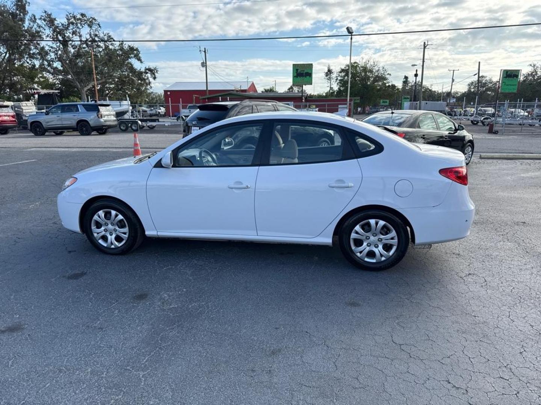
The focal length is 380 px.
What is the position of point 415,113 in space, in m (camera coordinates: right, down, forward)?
(3.46, -2.14, 9.00)

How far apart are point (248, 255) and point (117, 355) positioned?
2.00m

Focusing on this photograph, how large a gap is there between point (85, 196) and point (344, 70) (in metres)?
67.0

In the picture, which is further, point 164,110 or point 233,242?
point 164,110

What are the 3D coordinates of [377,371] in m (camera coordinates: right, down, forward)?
(0.74, 1.16, 2.58)

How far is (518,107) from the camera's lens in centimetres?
2964

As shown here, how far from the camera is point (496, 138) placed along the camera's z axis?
20.2 meters

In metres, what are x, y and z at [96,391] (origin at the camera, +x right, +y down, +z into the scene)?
(-1.11, 1.21, 2.41)

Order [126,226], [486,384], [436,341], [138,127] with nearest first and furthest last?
[486,384] → [436,341] → [126,226] → [138,127]

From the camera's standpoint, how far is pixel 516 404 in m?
2.27

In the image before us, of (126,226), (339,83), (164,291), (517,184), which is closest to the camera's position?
(164,291)

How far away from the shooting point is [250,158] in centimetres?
408

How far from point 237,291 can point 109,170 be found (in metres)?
2.14

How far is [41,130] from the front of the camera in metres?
21.9

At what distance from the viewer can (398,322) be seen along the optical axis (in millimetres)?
3150

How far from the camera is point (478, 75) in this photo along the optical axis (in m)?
58.2

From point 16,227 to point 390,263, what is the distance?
5.28m

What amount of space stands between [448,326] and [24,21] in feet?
180

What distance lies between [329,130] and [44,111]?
23.4 meters

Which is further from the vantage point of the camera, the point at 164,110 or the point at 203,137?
the point at 164,110

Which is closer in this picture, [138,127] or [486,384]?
[486,384]

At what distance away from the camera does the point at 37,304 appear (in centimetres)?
345

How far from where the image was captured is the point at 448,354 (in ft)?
9.04
